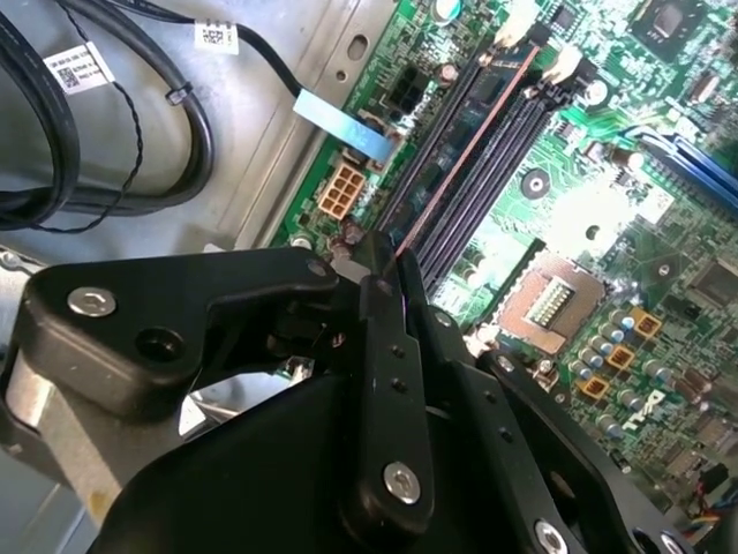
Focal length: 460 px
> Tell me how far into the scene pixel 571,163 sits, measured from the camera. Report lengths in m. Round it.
~0.18 meters.
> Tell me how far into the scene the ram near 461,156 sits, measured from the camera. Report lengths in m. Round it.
~0.16 meters.
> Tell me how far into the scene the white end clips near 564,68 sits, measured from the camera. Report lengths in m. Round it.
~0.15 meters.
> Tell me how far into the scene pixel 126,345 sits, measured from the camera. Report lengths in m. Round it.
~0.06 meters.
